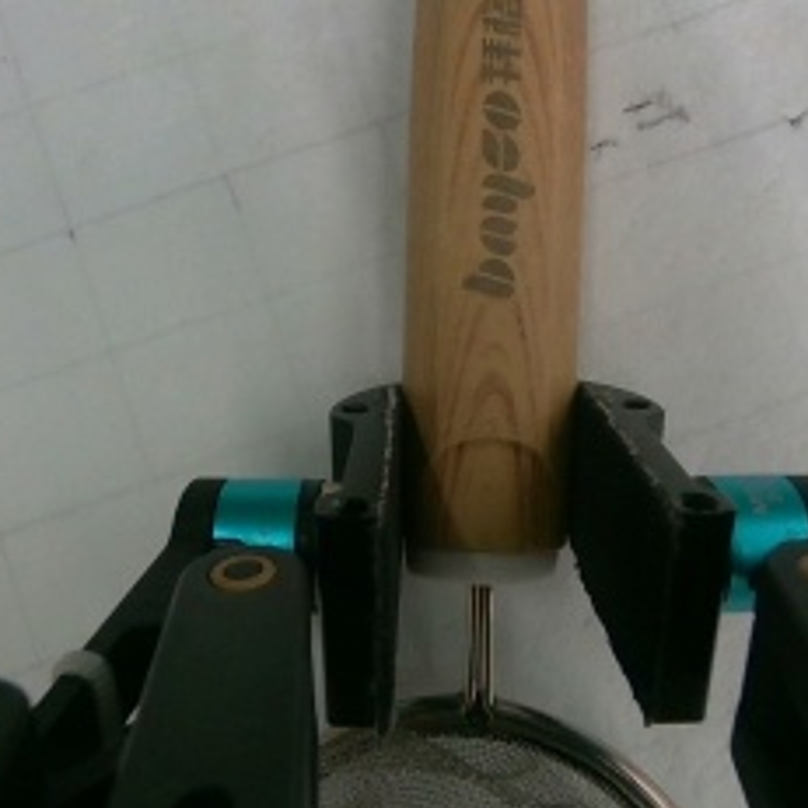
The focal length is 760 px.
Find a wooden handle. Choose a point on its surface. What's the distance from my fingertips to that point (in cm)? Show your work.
Where the fingertips would meet: pixel (468, 463), depth ≈ 11.2 cm
Wooden handle: pixel (498, 47), depth ≈ 8.6 cm
Ahead = object depth - fingertip depth = 8.6 - 11.2 = -2.6 cm
Right of the fingertips ≈ 0.1 cm
Down from the fingertips ≈ -4.9 cm
Distance = √(ahead² + right² + down²) = √((-2.6)² + 0.1² + (-4.9)²) = 5.5 cm
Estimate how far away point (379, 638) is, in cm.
7.0
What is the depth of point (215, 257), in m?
0.112
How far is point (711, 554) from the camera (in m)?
0.066
